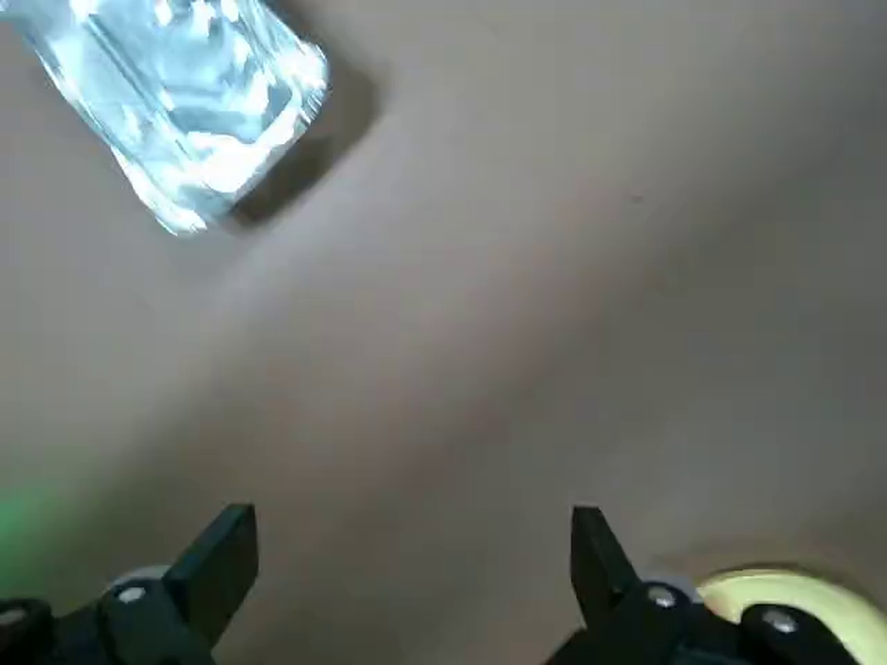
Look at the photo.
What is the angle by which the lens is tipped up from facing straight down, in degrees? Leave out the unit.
14
